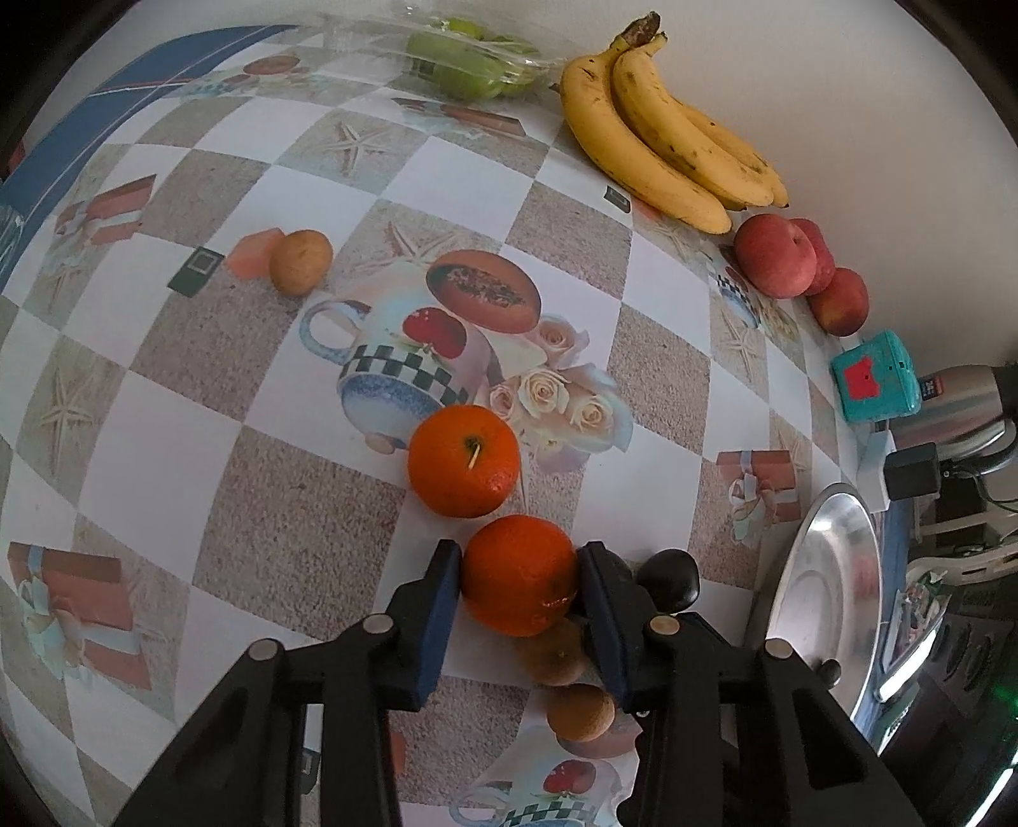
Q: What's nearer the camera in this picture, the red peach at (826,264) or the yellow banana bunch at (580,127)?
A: The yellow banana bunch.
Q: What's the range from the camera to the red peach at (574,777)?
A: Approx. 12.8cm.
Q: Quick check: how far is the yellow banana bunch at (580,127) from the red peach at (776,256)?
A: Approx. 17.4cm.
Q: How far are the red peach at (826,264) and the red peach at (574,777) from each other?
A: Approx. 44.5cm.
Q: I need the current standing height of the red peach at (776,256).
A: Approx. 5.1cm.
